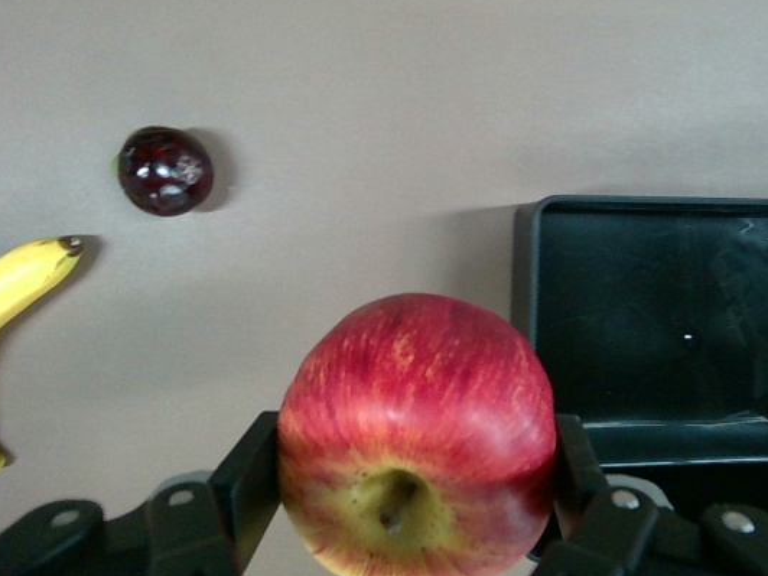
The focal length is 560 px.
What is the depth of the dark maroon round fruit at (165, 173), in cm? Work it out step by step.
True size ~ 5.9 cm
Edge pixels: (165, 127), (165, 215)
Apparent size = 215 - 127 = 88 px
Depth = focal length * true size / apparent size = 560 * 5.9 / 88 = 37.5 cm
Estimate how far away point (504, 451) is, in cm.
11.9
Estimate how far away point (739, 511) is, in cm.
10.4
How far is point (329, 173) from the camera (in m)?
0.42
